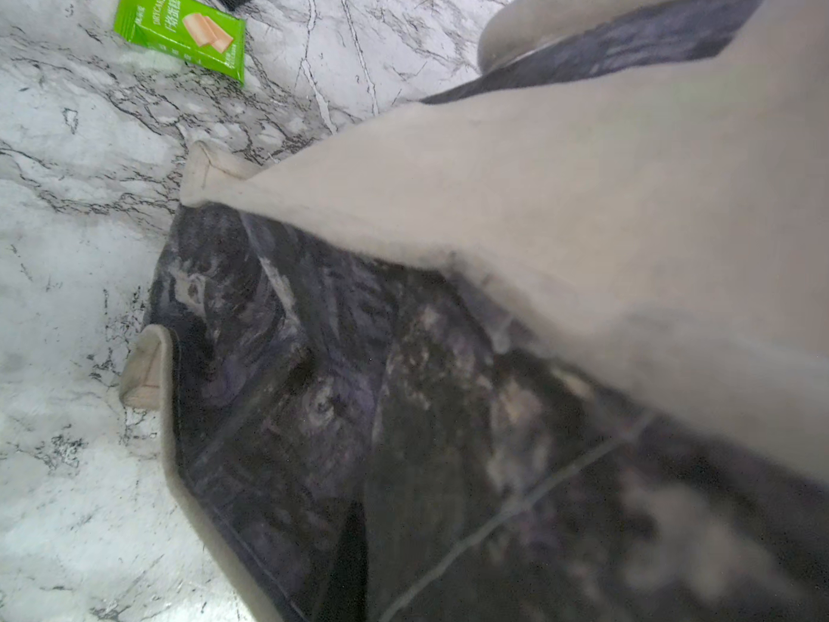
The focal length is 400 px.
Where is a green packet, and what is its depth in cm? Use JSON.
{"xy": [162, 21], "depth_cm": 26.4}
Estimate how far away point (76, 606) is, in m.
0.20
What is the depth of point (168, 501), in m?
0.22
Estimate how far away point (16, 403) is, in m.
0.20
